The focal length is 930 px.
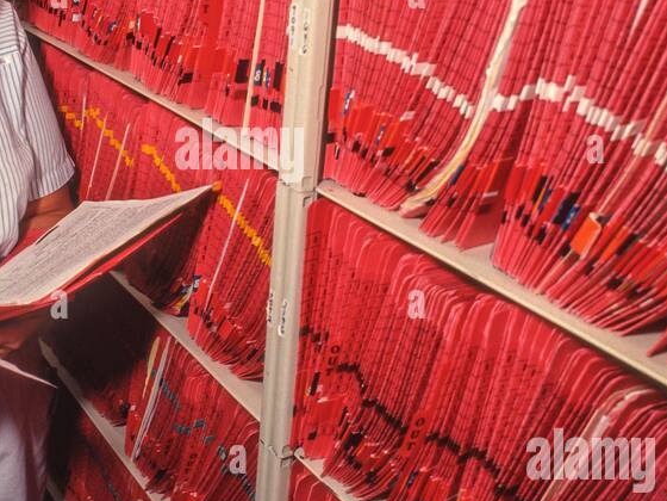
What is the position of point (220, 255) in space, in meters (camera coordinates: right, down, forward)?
(-0.18, 0.01, 1.49)

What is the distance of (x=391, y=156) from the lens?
1161mm

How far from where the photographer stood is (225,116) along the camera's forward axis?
138 centimetres

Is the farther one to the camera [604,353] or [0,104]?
[0,104]

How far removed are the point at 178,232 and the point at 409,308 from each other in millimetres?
563

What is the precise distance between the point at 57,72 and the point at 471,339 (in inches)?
46.6

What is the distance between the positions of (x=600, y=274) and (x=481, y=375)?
22 centimetres

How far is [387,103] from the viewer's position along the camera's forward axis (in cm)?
115

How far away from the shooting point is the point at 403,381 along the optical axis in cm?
121

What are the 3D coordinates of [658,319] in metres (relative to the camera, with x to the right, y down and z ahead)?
(0.31, 0.07, 0.95)

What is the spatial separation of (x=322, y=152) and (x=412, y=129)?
0.58ft

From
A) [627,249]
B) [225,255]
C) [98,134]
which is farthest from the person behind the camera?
[98,134]

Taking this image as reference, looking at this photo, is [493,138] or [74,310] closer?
[493,138]

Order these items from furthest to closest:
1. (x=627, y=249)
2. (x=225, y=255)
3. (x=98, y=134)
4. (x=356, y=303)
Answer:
(x=98, y=134)
(x=225, y=255)
(x=356, y=303)
(x=627, y=249)

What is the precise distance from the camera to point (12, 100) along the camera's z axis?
5.08 feet

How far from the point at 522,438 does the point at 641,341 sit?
19cm

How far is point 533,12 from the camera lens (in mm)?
951

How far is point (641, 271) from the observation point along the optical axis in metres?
0.92

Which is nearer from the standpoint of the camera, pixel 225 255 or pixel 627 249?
pixel 627 249

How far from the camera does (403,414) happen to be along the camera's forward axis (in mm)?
1230

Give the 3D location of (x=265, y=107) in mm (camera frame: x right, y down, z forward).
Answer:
(-99, -203, 1316)

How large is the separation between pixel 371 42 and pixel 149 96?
531mm

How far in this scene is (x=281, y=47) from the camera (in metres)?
1.27
